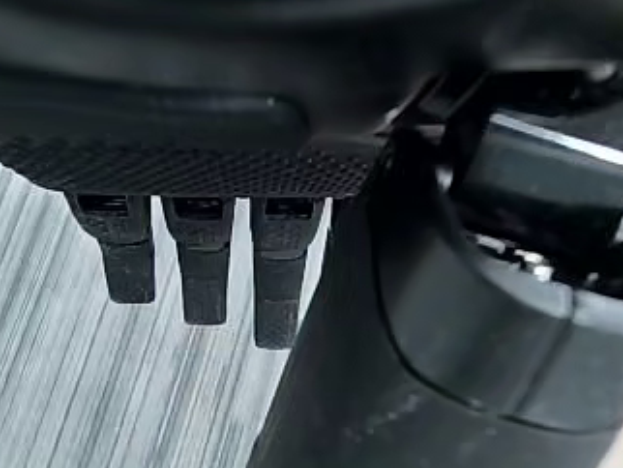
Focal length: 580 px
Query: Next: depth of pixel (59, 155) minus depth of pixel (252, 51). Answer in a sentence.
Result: It's 2.3 cm deeper.
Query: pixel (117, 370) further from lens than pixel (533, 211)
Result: Yes.
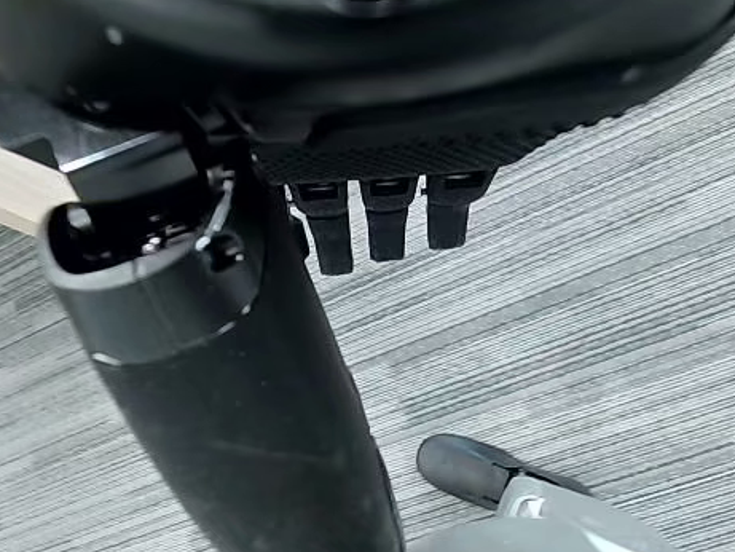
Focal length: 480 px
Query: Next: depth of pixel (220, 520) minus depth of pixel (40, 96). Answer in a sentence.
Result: It's 4.0 cm deeper.
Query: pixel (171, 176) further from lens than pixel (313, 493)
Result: No.
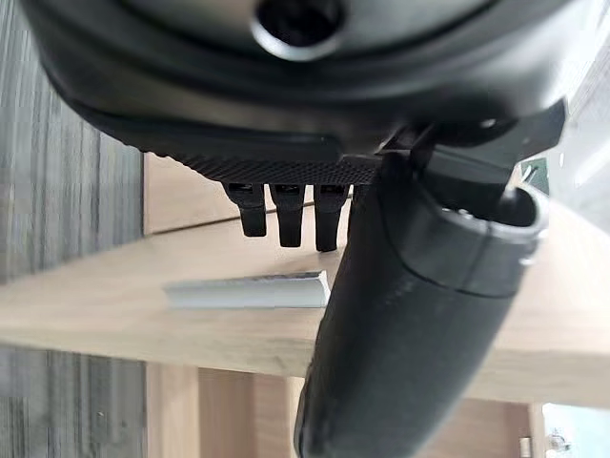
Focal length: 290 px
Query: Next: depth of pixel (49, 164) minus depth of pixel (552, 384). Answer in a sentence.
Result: It's 55.2 cm deeper.
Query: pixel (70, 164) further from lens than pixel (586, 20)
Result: Yes.
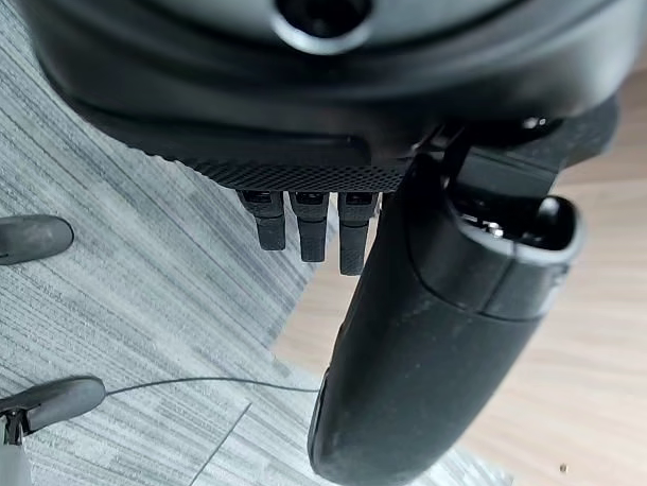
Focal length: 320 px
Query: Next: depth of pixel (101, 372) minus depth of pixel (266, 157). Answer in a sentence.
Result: It's 52.3 cm deeper.
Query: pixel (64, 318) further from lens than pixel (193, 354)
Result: No.
